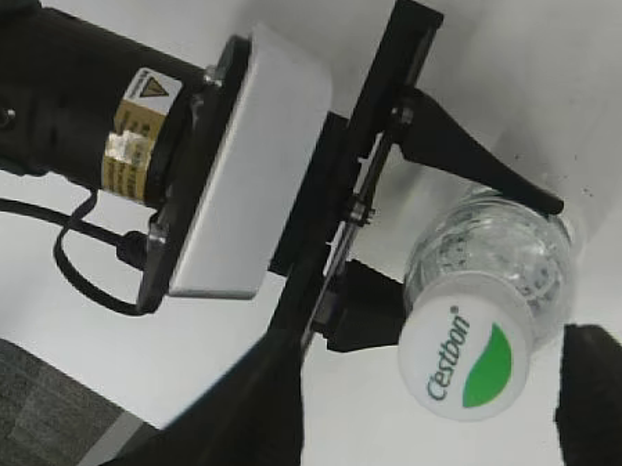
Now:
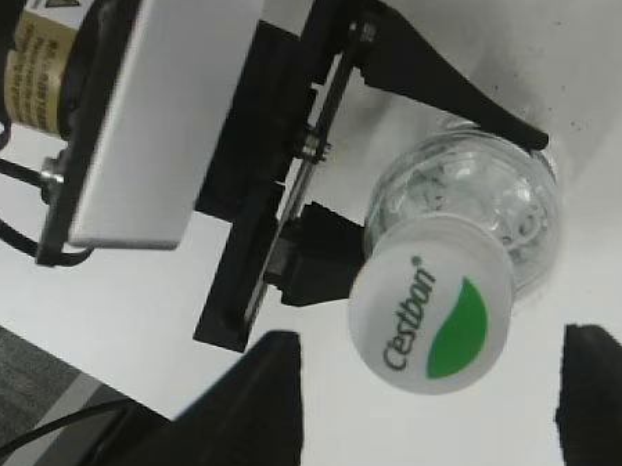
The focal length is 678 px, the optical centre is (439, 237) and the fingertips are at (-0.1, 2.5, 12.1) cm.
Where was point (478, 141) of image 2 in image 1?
[501, 208]
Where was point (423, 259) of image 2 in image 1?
[459, 308]
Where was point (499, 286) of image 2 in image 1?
[521, 331]
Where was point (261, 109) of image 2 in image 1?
[316, 181]
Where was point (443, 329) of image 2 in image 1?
[476, 366]
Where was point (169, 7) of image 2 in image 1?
[259, 105]
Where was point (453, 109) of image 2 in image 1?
[478, 179]
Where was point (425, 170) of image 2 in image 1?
[456, 234]
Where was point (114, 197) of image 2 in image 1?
[207, 255]
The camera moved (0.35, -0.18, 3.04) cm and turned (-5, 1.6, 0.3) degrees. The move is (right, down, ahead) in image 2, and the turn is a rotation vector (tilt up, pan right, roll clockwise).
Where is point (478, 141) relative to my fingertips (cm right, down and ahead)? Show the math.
Match in image 1: (501, 208)
Lens distortion: small
With the camera's turn undone = (501, 208) rotated by (5, -1.6, -0.3) degrees = (482, 148)
Disparity in y = 148 - 141 = 7 px, too small to triangulate
Depth by eye ≈ 20.0 cm
Right of the camera = (x - centre x) × depth / focal length = (478 - 439) × 20.0 / 678 = 1.2 cm
Down from the camera = (y - centre y) × depth / focal length = (141 - 237) × 20.0 / 678 = -2.8 cm
From the fingertips = (right, down, depth) - fingertips = (1.2, -2.8, 20.0) - (-0.1, 2.5, 12.1) = (1.3, -5.3, 7.9) cm
Between the fingers? no
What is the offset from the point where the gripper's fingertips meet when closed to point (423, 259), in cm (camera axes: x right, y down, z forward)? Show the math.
Match in image 1: (459, 308)
Lens distortion: small
With the camera's turn undone = (459, 308) rotated by (5, -1.6, -0.3) degrees = (440, 248)
Disparity in x = 440 - 423 = 17 px
Pixels from centre = 440 - 439 = 1 px
Depth = (focal length × move right - pixels from centre × move ahead) / disparity = (678 × 0.35 - 1 × 3.04) / 17 = (237.3 - 3.04) / 17 = 234.26 / 17 = 13.8 cm
Right of the camera = (x - centre x) × depth / focal length = (423 - 439) × 13.8 / 678 = -0.3 cm
Down from the camera = (y - centre y) × depth / focal length = (259 - 237) × 13.8 / 678 = 0.4 cm
From the fingertips = (right, down, depth) - fingertips = (-0.3, 0.4, 13.8) - (-0.1, 2.5, 12.1) = (-0.2, -2.1, 1.7) cm
Between the fingers? no
